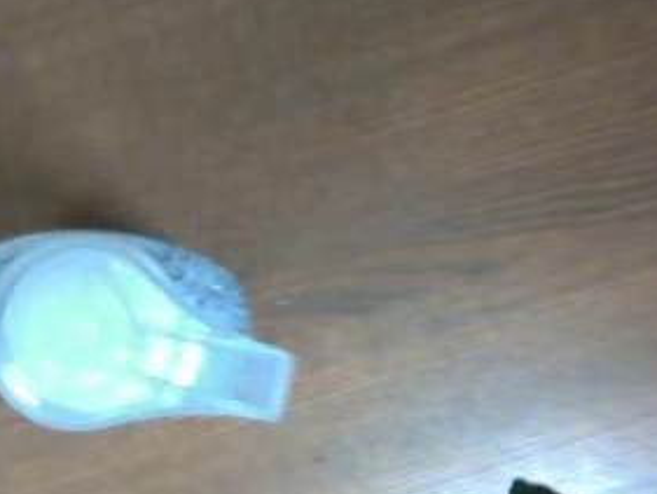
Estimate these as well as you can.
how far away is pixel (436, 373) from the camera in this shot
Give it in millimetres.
Roughly 319 mm.
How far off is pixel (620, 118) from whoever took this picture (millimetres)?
Roughly 345 mm.
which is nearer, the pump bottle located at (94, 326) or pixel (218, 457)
The pump bottle located at (94, 326).
